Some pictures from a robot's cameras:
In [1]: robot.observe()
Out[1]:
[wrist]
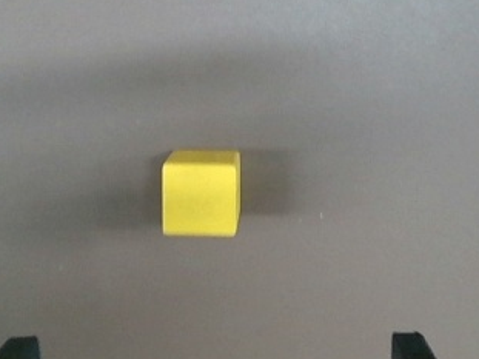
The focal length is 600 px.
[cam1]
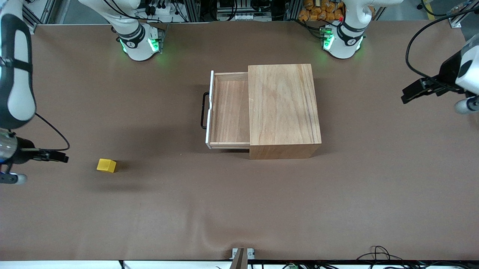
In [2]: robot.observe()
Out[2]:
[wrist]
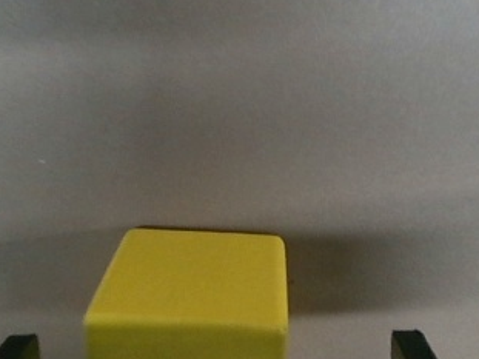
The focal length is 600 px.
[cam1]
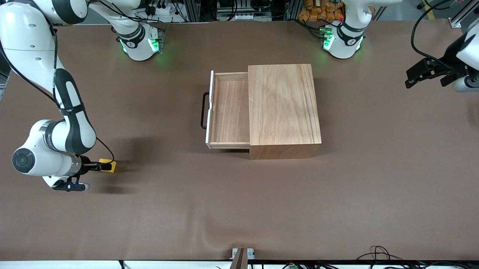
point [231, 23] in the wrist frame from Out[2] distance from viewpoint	16.8 cm
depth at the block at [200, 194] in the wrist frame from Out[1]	40.3 cm
